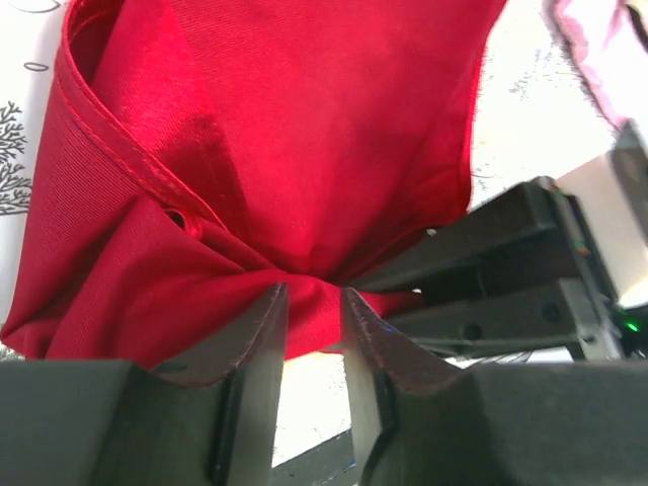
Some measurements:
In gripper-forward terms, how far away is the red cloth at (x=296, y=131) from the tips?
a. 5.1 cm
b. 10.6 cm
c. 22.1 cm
a

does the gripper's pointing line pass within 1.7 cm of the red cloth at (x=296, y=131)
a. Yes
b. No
b

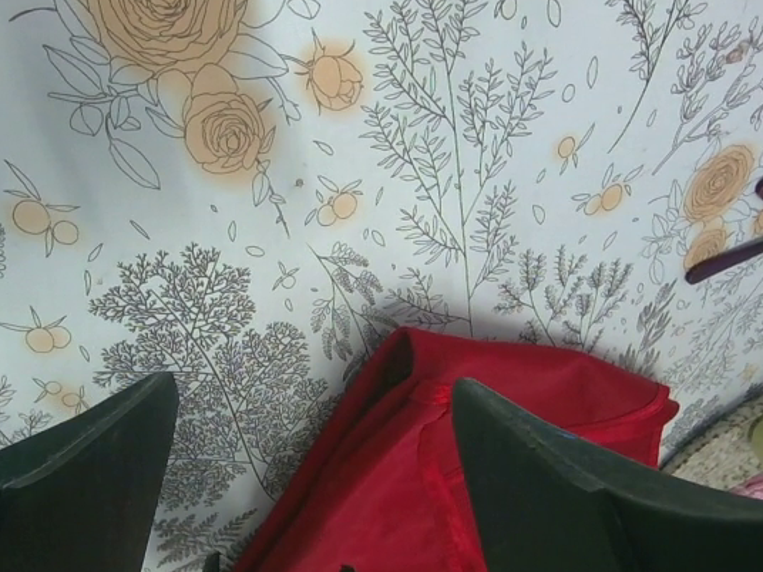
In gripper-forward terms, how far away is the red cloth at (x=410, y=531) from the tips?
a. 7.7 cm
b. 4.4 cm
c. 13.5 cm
b

